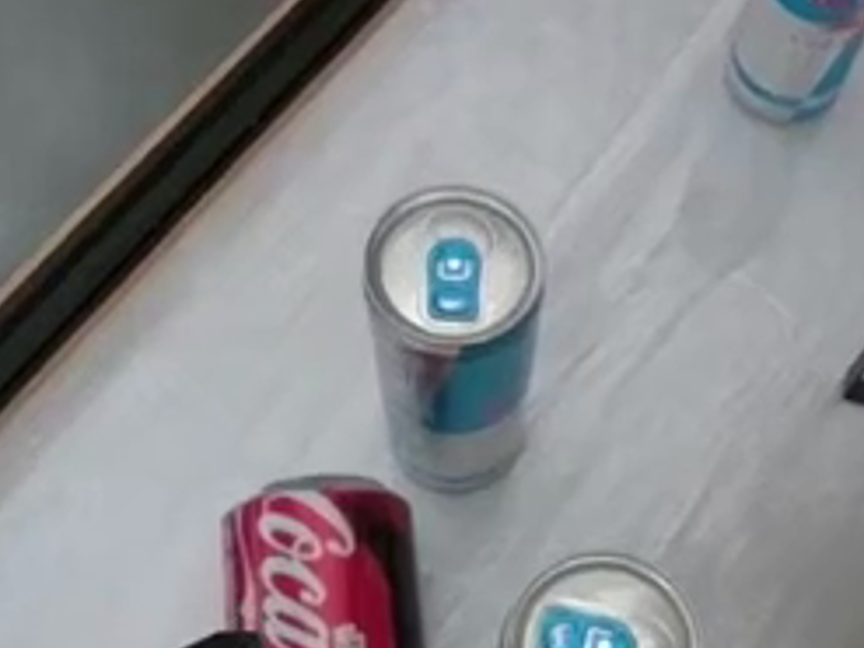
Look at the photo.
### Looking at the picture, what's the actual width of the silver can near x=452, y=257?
4.7 cm.

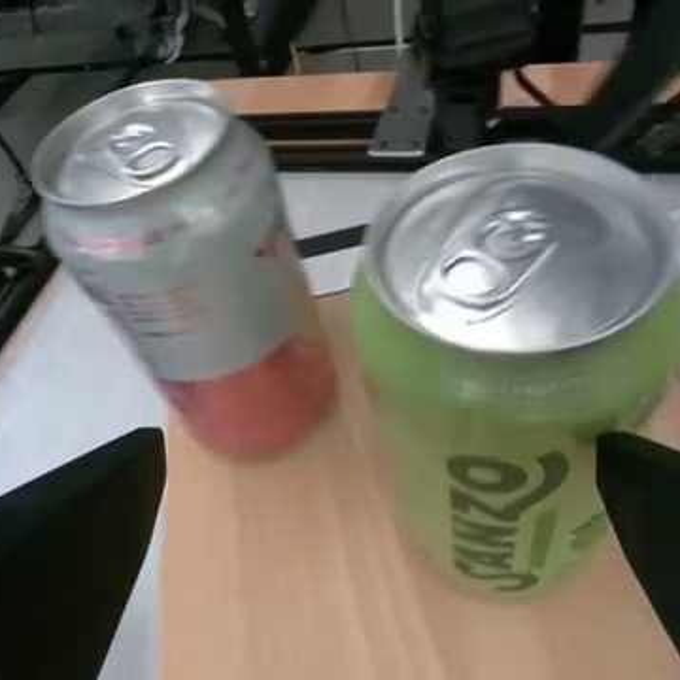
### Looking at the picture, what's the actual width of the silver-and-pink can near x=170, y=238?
5.8 cm.

